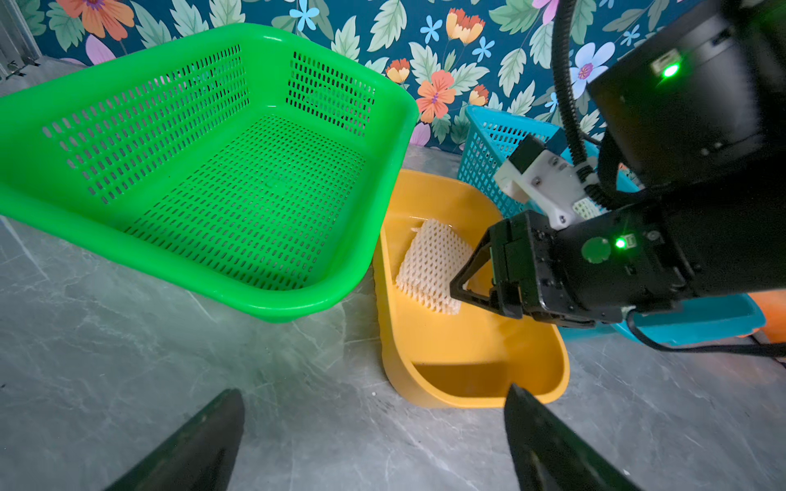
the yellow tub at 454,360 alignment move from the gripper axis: 75 mm right, 132 mm down
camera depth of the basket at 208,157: 342 mm
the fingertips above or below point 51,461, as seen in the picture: above
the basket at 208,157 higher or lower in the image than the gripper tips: higher
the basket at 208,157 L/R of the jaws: left
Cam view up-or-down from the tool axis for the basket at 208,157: up
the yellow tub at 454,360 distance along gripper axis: 135 mm
